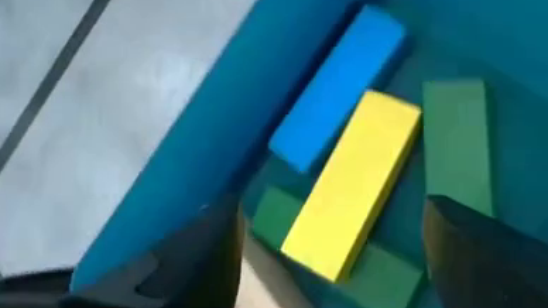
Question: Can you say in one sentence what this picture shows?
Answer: Blue, yellow and green blocks lie in a blue container on a pale floor, with dark gripper fingers reaching in from the bottom of the picture.

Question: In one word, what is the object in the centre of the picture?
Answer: Block

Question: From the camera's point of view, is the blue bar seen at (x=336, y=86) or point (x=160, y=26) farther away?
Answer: point (x=160, y=26)

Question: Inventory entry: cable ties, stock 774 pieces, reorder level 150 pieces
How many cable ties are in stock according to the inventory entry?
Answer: 774 pieces

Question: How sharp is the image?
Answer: Somewhat blurry

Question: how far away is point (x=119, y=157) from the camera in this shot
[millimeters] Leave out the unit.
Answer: 1367

